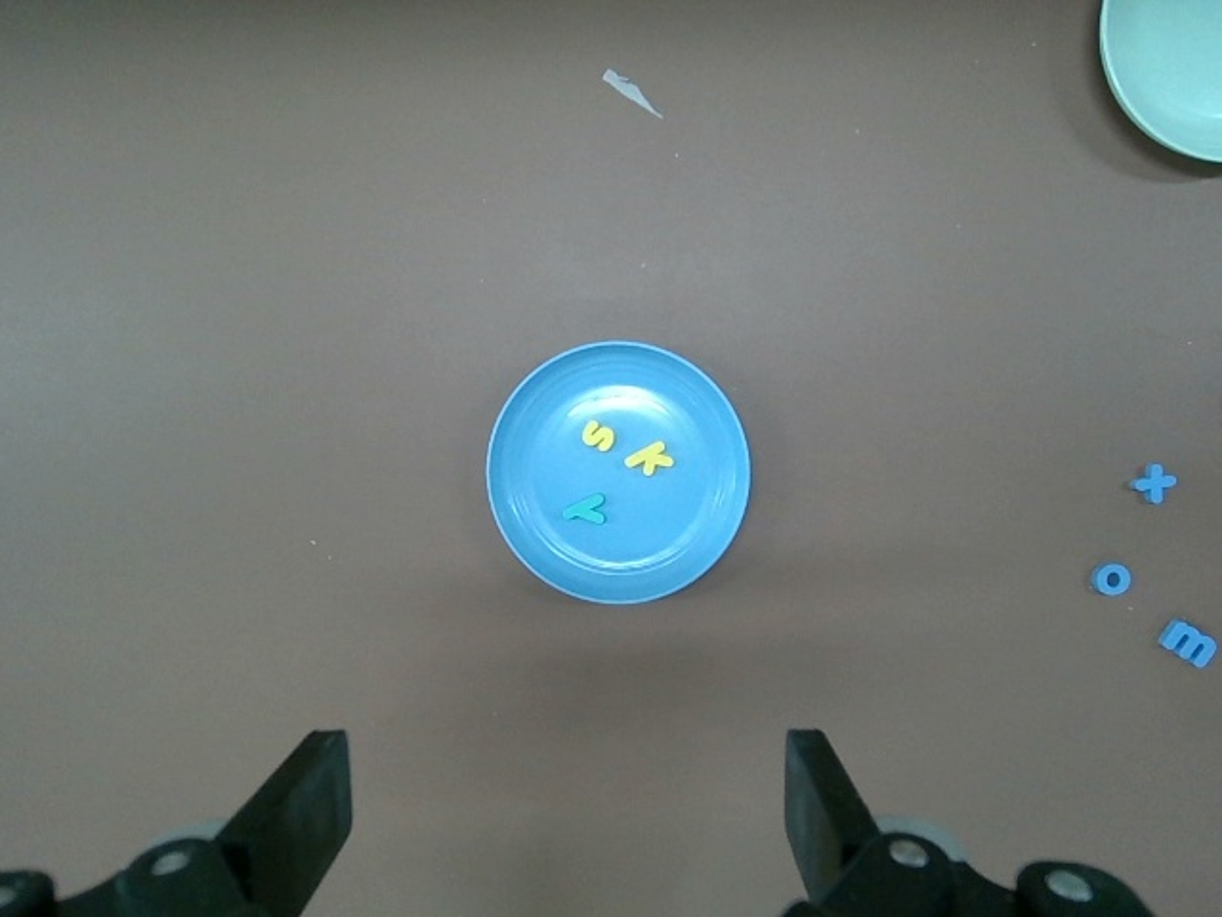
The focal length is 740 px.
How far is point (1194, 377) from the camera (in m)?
0.551
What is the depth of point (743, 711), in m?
0.590
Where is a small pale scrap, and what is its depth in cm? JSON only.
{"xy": [621, 85], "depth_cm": 55.4}
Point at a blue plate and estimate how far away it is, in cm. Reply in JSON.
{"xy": [617, 449], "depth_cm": 57.0}
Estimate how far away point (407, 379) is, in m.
0.582
